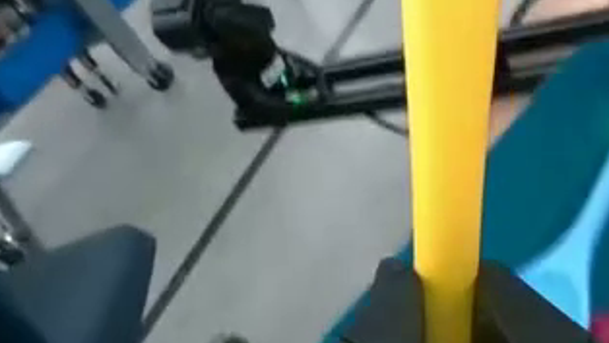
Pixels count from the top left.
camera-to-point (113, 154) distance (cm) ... 314.9
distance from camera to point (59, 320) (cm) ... 116.3
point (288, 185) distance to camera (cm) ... 214.8
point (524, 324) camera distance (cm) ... 7.5
